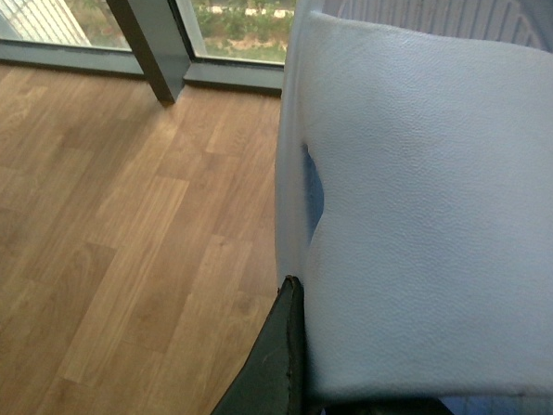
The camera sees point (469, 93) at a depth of 7 centimetres.
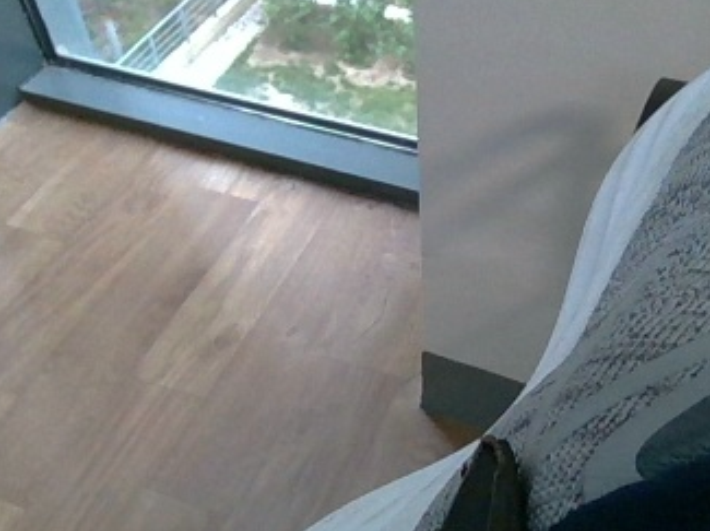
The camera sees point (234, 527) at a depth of 99 centimetres.
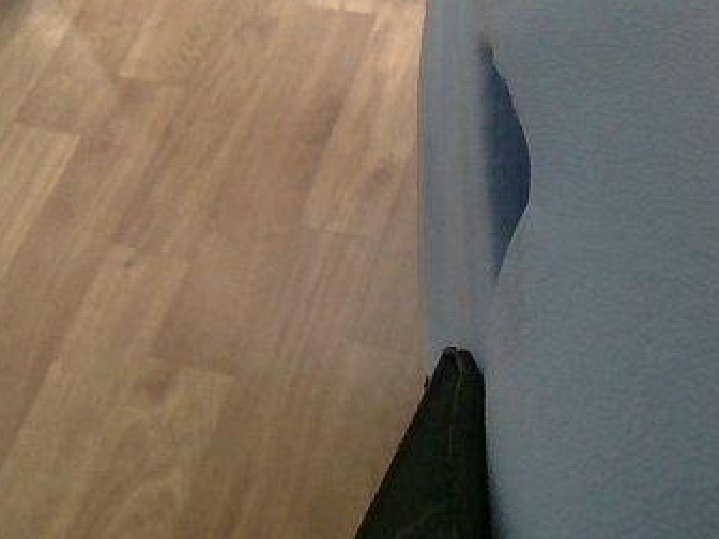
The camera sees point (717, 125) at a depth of 7 centimetres.
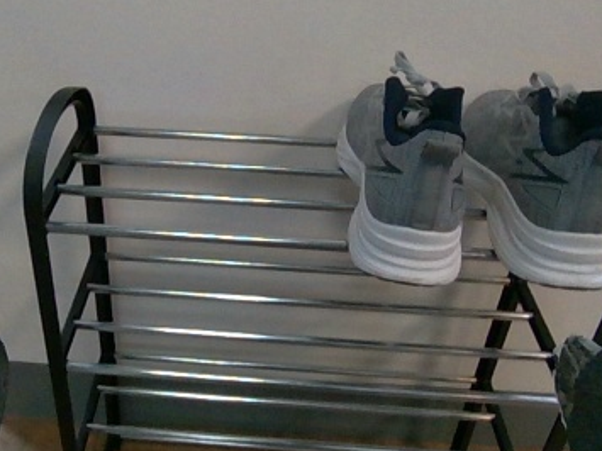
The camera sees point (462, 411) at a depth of 87 centimetres.
